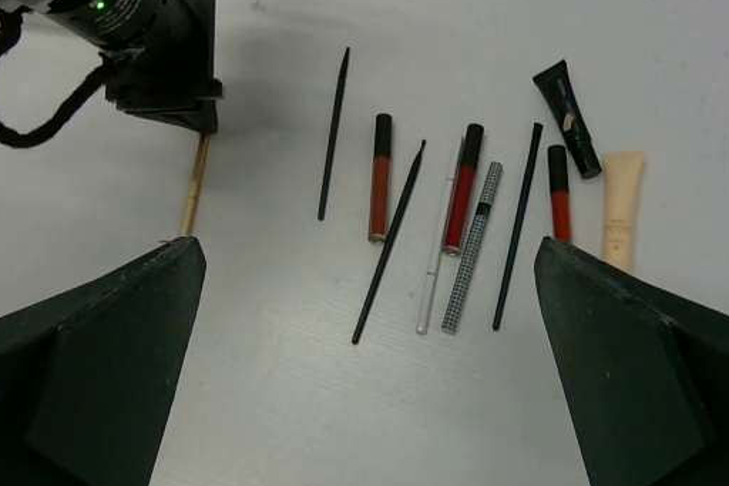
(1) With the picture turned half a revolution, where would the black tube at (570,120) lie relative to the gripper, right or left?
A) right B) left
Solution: B
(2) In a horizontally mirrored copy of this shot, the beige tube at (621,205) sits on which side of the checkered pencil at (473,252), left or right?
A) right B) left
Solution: B
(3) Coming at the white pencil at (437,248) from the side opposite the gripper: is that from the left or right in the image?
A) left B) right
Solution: B
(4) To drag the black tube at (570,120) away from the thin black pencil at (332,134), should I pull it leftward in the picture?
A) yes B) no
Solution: B
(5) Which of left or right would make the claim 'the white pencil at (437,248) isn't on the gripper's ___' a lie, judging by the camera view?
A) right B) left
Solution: A
